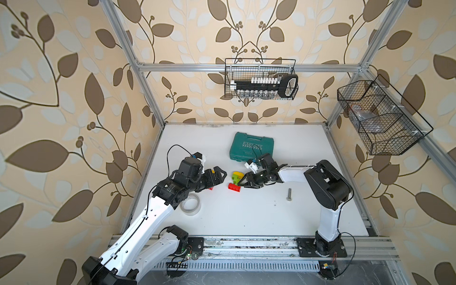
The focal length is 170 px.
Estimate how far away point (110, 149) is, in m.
0.774
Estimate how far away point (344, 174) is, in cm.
101.1
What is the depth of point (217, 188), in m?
0.935
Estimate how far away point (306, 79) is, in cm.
99.9
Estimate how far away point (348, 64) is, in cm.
92.7
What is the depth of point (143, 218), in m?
0.455
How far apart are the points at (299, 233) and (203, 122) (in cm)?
88.5
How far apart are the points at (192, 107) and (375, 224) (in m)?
1.199
